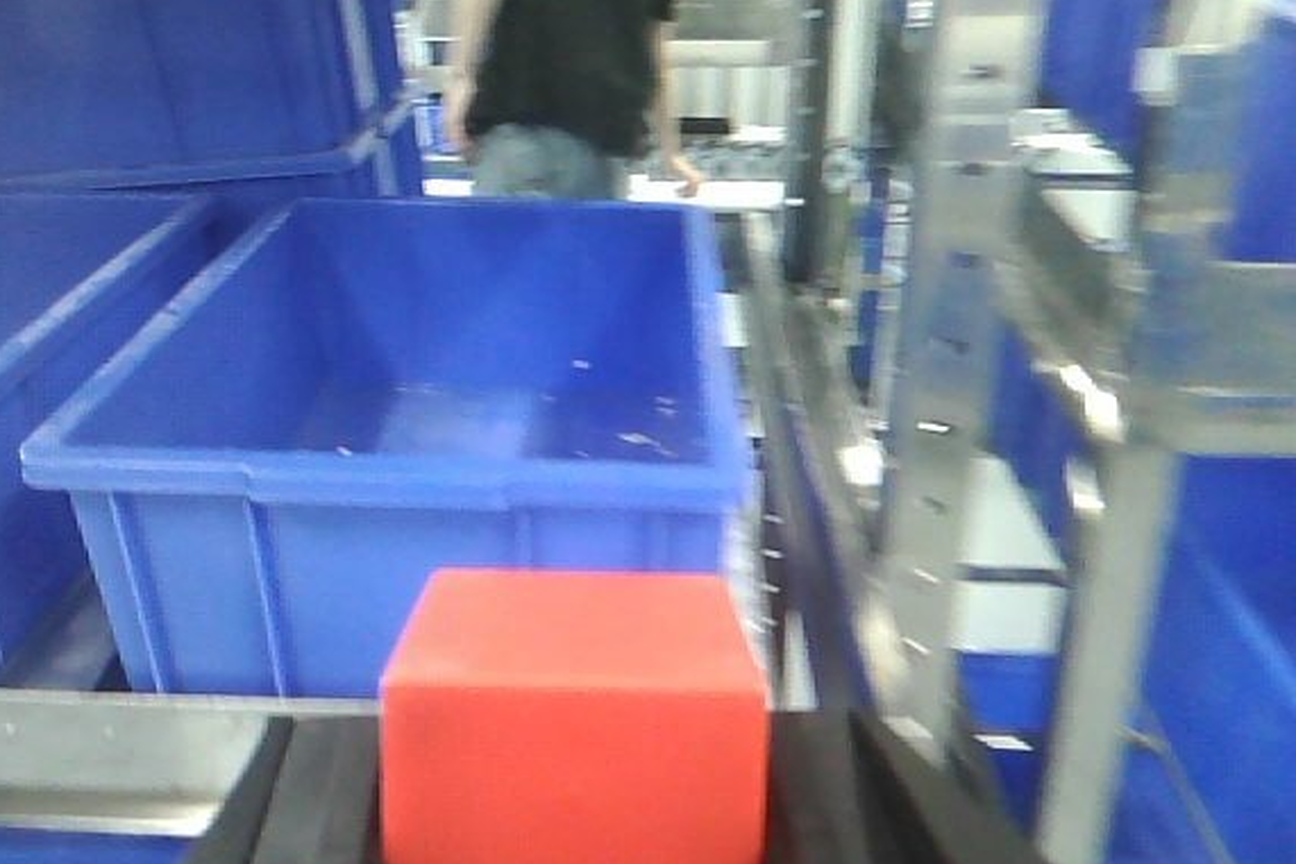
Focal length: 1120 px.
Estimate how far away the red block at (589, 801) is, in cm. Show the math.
Physical span: about 3.4 cm
Endpoints: (382, 797), (765, 805)
Span in the image = sqrt((765 - 382)^2 + (805 - 797)^2) = 383 px
Distance = focal length * physical span / span in the image = 1120 * 3.4 / 383 = 9.9 cm
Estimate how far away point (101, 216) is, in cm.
94.2
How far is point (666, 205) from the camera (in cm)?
93.8
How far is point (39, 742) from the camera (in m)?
0.65
